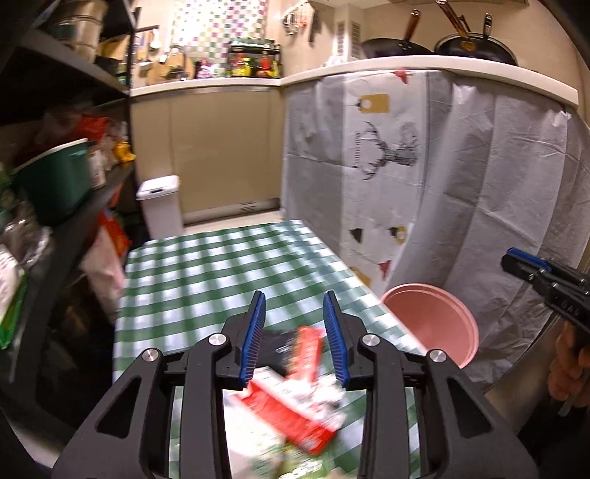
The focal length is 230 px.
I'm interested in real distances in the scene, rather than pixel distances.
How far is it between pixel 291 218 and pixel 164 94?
0.972 meters

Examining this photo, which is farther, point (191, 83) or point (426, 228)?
point (191, 83)

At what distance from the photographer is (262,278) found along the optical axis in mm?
450

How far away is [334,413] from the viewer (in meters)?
0.193

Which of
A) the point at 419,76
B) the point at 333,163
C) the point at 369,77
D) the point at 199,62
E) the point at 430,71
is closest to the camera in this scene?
the point at 430,71

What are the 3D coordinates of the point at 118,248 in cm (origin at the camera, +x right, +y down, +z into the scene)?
(-66.8, 3.1, 66.6)

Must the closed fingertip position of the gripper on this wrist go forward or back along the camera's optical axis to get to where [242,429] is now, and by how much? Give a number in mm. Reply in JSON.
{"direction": "forward", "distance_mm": 31}

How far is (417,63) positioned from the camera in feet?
1.267

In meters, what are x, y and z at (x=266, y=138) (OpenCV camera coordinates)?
(-0.166, -0.580, 1.199)

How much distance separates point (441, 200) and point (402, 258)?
0.217m

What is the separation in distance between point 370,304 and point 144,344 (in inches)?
15.89

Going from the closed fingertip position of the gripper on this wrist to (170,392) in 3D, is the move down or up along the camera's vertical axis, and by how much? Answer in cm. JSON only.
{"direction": "down", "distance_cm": 2.1}

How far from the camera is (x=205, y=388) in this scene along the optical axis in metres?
0.052

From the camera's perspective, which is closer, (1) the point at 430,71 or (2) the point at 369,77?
(1) the point at 430,71

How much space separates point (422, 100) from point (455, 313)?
1.766 ft

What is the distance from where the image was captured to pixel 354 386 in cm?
6.5

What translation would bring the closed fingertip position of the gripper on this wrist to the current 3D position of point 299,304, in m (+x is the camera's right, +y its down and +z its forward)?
(0.007, 0.079, 0.265)

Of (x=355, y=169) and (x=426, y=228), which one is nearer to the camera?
(x=426, y=228)

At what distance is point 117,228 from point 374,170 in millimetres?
964

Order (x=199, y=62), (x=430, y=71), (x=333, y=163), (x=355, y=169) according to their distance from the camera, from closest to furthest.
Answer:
1. (x=430, y=71)
2. (x=355, y=169)
3. (x=333, y=163)
4. (x=199, y=62)

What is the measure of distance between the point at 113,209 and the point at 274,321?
842 millimetres

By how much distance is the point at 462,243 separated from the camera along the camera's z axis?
0.442 m

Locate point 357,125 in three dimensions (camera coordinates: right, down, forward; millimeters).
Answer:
(197, -368, 645)

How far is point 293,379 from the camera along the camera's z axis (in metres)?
0.245

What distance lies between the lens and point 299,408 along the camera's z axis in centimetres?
17.9

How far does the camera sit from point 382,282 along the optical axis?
0.730 meters

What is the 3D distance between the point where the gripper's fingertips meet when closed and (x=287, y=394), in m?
0.146
